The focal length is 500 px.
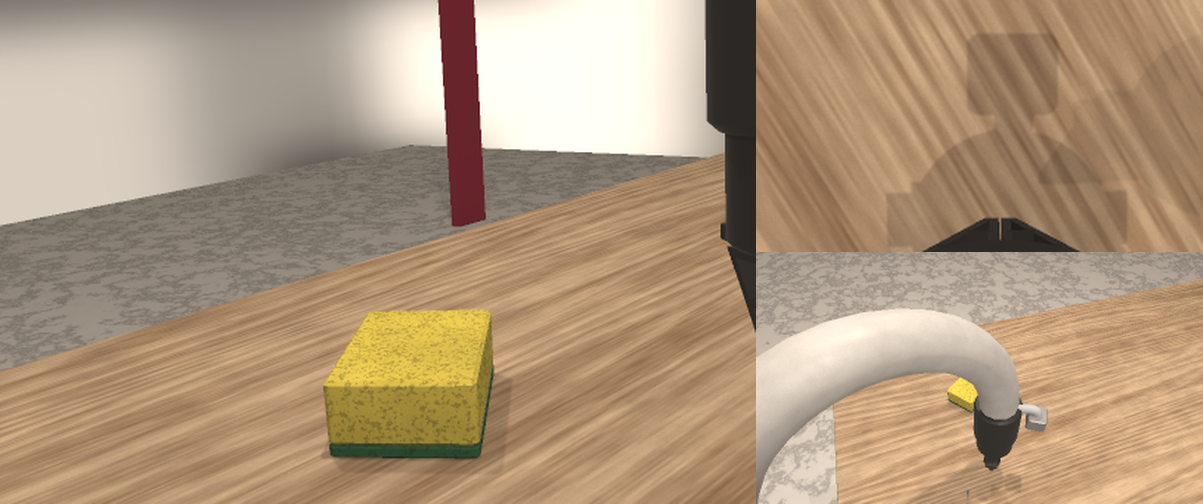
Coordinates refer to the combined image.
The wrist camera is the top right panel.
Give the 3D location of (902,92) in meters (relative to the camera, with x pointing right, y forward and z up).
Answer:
(-0.030, 0.195, 0.013)

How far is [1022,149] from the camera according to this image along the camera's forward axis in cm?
19.8

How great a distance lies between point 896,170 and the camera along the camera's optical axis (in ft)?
0.655

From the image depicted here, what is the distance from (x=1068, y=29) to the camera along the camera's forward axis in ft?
0.624

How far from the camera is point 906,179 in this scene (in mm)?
200

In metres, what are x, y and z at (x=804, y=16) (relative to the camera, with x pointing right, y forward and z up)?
(-0.066, 0.191, 0.042)

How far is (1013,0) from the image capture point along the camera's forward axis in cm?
18.9

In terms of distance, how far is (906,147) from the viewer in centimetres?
19.8

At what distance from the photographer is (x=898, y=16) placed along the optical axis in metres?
0.190

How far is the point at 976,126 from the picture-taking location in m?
0.196

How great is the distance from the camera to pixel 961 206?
0.201m
